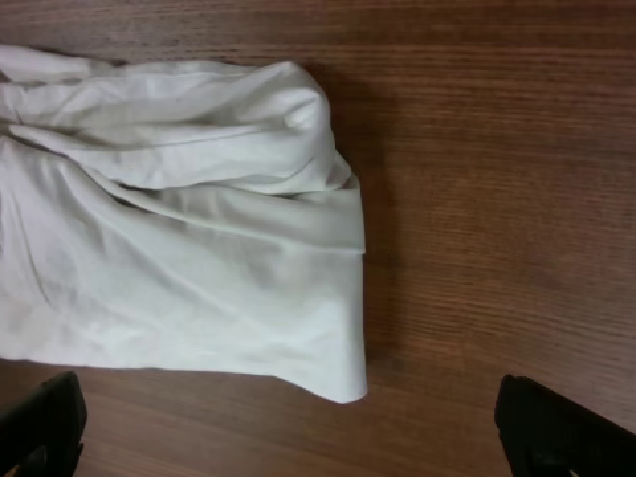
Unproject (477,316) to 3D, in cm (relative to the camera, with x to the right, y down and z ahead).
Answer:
(7.7, 3.8, 21.2)

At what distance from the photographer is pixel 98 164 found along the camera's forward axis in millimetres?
215

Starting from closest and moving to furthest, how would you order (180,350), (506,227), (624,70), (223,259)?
(624,70)
(506,227)
(223,259)
(180,350)

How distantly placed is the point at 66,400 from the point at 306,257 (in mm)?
133

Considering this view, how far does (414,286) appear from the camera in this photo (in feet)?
0.708

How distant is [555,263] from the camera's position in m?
0.195

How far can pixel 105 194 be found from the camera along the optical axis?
8.96 inches

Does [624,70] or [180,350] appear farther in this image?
[180,350]

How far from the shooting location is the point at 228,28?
19.8 cm

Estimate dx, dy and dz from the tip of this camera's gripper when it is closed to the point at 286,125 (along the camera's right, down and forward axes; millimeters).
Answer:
(-9, -83, 90)

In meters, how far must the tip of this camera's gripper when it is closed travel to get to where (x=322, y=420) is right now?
0.181

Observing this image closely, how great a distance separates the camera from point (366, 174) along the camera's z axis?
0.668 ft

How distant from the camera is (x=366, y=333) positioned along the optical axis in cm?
23.2

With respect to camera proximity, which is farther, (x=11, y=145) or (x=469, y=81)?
(x=11, y=145)

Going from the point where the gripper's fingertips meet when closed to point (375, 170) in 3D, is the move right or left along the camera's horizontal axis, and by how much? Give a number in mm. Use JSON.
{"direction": "right", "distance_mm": 31}

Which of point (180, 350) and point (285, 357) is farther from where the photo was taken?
point (180, 350)

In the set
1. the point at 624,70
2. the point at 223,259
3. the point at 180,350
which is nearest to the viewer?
the point at 624,70

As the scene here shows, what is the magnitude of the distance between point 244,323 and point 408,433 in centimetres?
11.3

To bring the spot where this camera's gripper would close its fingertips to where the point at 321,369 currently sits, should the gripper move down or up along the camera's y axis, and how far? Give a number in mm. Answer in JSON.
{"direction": "down", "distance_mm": 34}

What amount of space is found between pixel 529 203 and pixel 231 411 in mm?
214

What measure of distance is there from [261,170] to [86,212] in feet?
0.369

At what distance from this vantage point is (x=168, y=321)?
0.242m

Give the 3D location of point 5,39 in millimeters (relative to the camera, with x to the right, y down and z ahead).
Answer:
(-174, -111, 230)

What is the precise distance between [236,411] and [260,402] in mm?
21

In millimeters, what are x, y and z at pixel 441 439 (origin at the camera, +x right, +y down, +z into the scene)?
(69, 112, 241)

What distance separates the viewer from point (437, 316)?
21.8cm

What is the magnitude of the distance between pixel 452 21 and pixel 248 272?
0.471ft
